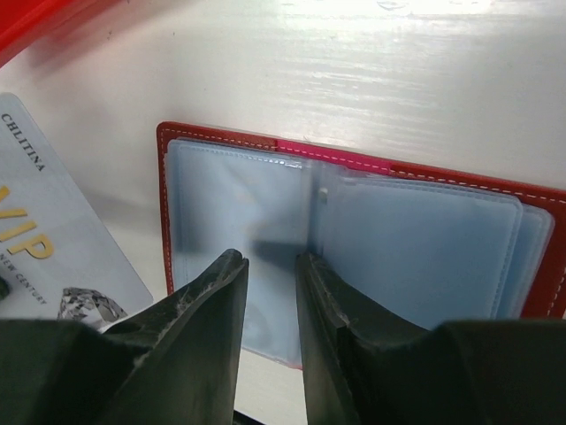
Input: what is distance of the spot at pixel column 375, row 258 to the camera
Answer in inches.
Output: 5.7 inches.
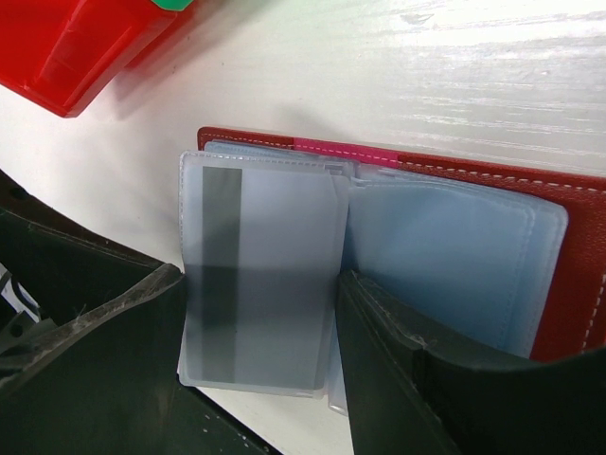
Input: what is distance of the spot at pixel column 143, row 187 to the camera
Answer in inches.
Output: 9.4 inches.
